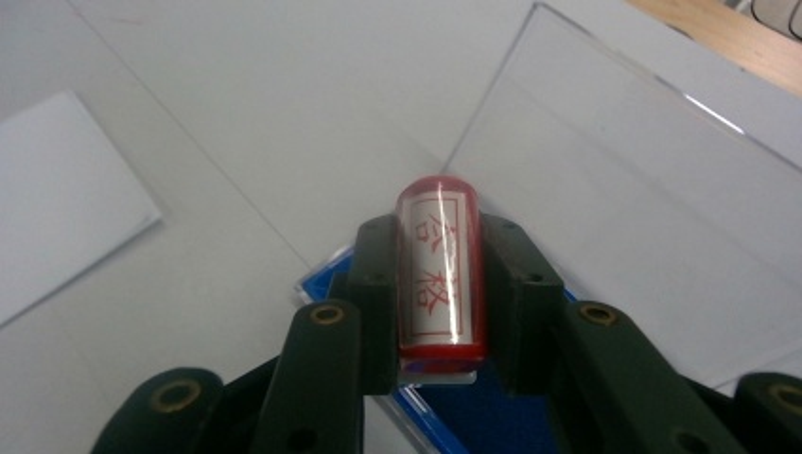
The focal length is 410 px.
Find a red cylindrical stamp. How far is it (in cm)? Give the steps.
Pixel: (441, 279)
Endpoints: (438, 176), (443, 373)
Apparent span = √((443 − 438)² + (373 − 176)²) = 197 px
Physical span ≈ 4.6 cm
Depth = focal length × physical span ÷ apparent span = 410 × 4.6 ÷ 197 = 9.6 cm
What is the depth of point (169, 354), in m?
0.167
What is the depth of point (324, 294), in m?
0.168
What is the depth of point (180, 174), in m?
0.207
